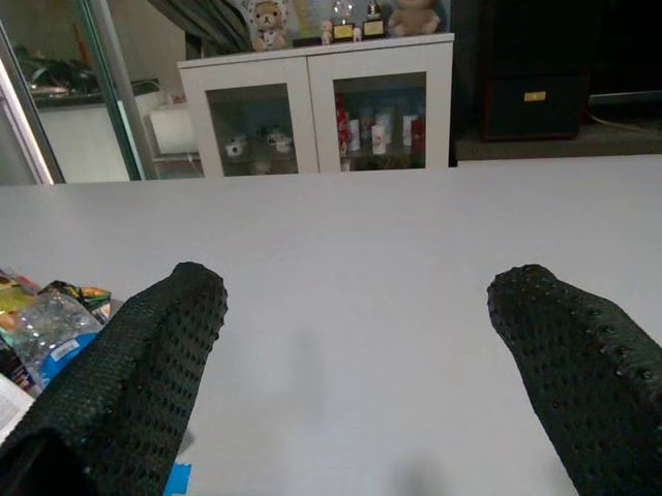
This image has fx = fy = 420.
The point at <561, 450> or the point at <365, 117>: which one is farther away from the camera? Answer: The point at <365, 117>.
I want to know how far the point at <410, 124> is from the camera. (in millimeters) Answer: 1122 millimeters.
Estimate how far from the lens the point at <138, 447> is. (in millimeters) Answer: 63 millimeters.
What depth does the camera see the point at <628, 464> at (millimeters)? Answer: 63 millimeters.
What's the distance to the point at <364, 402> from the camera position (millimeters)? Answer: 262 millimeters.
Is the gap between the camera and the point at <628, 382> smaller than 40 millimeters? Answer: No.
